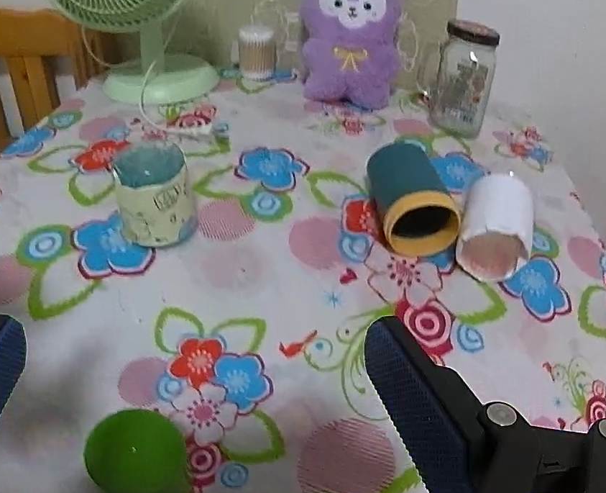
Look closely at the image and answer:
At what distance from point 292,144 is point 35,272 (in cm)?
30.5

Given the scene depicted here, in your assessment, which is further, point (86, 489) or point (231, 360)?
point (231, 360)

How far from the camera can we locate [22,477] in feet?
0.625

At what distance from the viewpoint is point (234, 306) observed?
313 millimetres

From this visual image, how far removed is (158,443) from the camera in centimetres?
18.6

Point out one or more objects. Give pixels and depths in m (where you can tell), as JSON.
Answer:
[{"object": "purple plush toy", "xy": [353, 29], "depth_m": 0.522}, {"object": "white cup", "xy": [497, 238], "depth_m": 0.338}, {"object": "pale patterned cup", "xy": [155, 195], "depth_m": 0.307}, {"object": "small cotton swab container", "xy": [256, 51], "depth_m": 0.603}, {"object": "teal cup", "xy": [412, 200], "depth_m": 0.340}, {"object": "glass jar", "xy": [461, 76]}]

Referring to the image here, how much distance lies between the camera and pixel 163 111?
0.532 m

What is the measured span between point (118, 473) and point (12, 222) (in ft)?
0.928

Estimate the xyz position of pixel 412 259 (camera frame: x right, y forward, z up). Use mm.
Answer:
(94, 369, -12)

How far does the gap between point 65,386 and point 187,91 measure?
1.444ft

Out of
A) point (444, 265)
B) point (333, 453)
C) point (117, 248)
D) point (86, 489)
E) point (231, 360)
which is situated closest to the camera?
point (86, 489)

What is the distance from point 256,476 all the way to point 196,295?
14.2 cm

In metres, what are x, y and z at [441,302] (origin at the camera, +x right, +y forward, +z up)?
(0.110, 0.336, -0.045)

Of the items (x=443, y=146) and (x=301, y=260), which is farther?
(x=443, y=146)

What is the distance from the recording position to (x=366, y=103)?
0.574 m

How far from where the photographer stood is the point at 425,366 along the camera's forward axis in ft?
0.317

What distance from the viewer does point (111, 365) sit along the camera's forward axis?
0.261 metres

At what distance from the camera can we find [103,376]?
0.832ft
